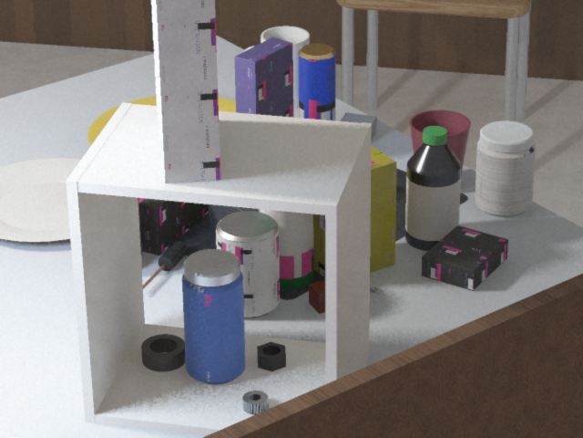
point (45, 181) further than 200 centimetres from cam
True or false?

True

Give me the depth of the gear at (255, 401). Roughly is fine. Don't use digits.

One hundred ninety-seven centimetres

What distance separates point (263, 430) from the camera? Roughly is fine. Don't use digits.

One hundred sixty-two centimetres

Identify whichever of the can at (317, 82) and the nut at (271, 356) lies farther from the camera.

The can

